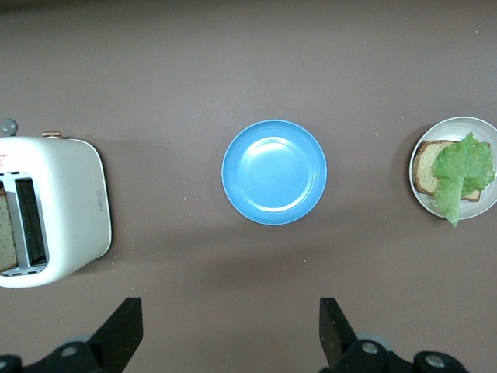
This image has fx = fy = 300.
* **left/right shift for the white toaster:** 28 cm left
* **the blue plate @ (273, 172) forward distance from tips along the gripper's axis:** 43 cm
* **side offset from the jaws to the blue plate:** 5 cm right
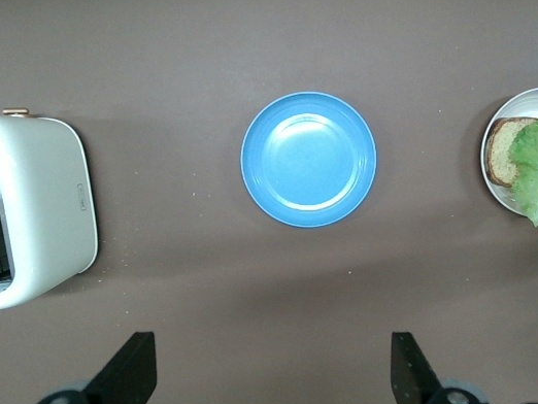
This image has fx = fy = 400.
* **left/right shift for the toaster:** 29 cm left
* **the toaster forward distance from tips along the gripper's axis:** 28 cm
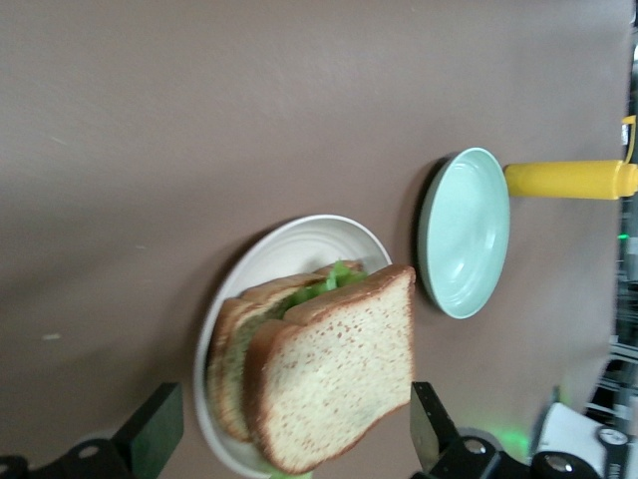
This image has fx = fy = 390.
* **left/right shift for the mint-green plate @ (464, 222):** 18 cm right
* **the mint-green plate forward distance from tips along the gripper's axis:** 31 cm
